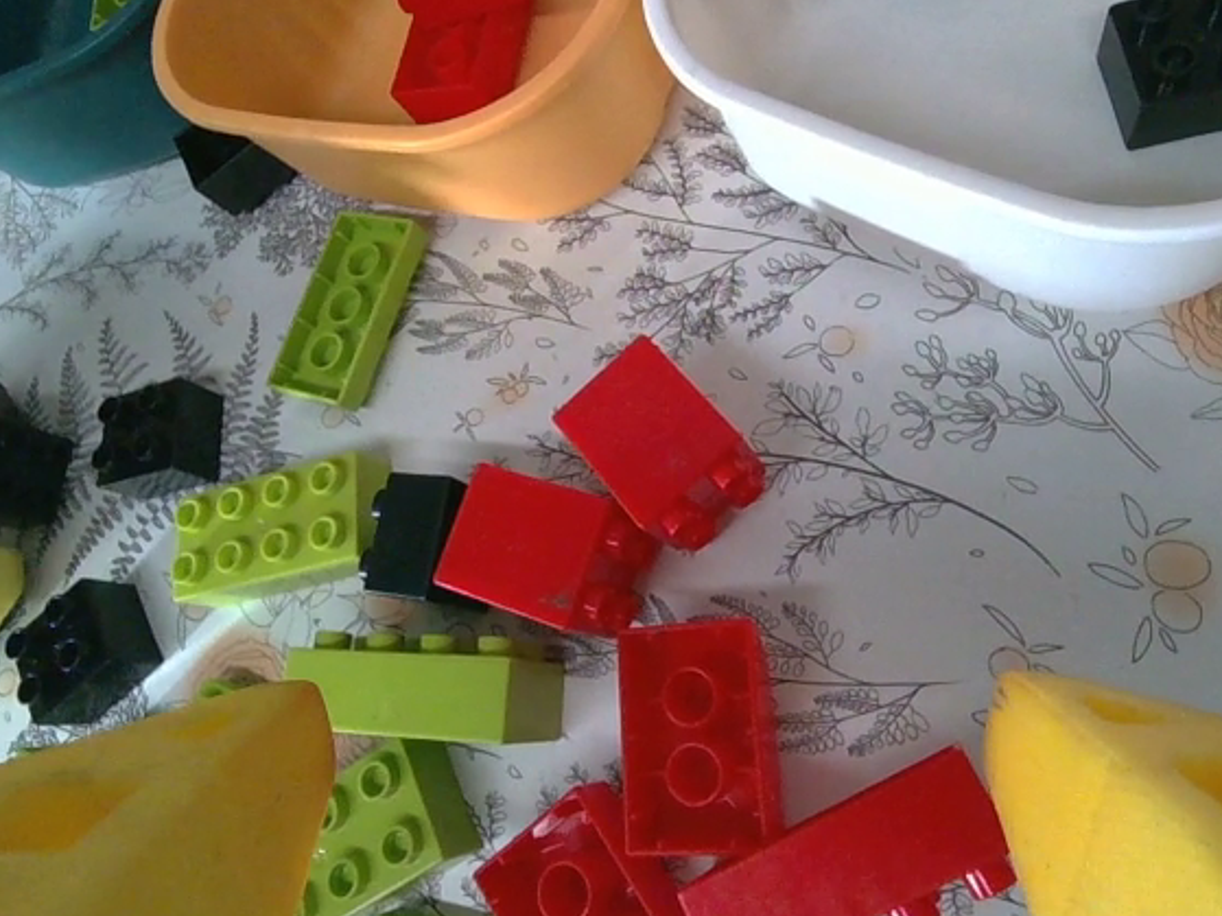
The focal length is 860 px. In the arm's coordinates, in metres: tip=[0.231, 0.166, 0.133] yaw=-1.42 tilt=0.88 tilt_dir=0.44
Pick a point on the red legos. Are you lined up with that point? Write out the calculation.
Red legos: at (698, 729)
Going straight down, the gripper lands at: (827, 735)
Gap right in the image ≈ -0.025 m
Gap up in the image ≈ 0.002 m
Image right, in the arm's axes = (cos(yaw), sin(yaw)) = (cos(-1.42), sin(-1.42)) = (0.150, -0.989)
Image up, in the arm's axes = (-sin(yaw), cos(yaw)) = (0.989, 0.150)
Move = gap right · image right + gap up · image up = -0.025 · (0.150, -0.989) + 0.002 · (0.989, 0.150) = (-0.002, 0.025) m
Goal = tip + move = (0.231, 0.166) + (-0.002, 0.025) = (0.229, 0.191) m
Length of the move = √((-0.002)² + 0.025²) = 0.025 m
Lined up (within 0.02 m)? 0.025 ≥ 0.02, so no
